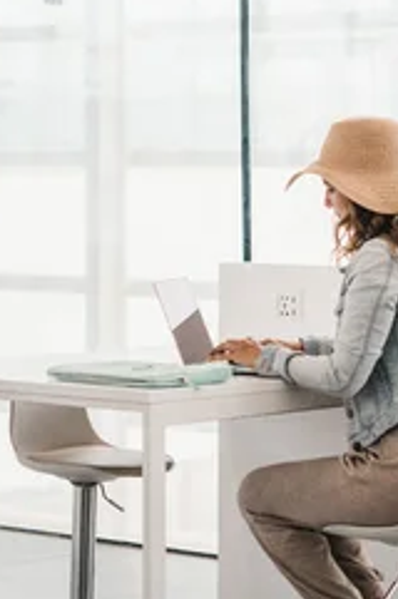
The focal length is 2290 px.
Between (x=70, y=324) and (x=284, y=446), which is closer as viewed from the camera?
(x=284, y=446)

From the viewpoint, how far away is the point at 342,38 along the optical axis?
8.40 meters

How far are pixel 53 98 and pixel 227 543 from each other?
377 centimetres

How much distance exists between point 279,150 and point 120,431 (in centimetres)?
152

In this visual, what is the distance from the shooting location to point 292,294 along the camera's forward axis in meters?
5.68

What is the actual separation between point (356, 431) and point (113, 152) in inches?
173

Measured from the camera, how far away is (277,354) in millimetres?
4874

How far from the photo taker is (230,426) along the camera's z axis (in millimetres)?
5878

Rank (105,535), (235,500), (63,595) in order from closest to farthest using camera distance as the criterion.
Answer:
(235,500) < (63,595) < (105,535)

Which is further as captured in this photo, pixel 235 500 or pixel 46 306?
pixel 46 306

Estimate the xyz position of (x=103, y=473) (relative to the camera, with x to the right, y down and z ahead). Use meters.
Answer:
(-0.22, 0.40, 5.28)

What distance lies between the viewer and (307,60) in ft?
27.8

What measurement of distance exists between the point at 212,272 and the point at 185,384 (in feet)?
13.9

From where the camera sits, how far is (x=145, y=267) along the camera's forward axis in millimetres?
9109

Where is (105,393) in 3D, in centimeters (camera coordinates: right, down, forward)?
(-19, 19, 463)

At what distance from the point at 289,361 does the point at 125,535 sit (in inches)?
171

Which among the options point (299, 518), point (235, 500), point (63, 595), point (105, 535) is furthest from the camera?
point (105, 535)

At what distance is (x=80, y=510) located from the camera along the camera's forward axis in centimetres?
537

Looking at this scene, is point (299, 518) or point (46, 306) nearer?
point (299, 518)

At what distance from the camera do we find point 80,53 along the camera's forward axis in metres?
9.20

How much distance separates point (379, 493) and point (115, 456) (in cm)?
76

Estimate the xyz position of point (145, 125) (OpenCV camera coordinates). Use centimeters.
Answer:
(-21, -69, 903)

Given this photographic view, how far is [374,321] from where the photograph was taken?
4781mm
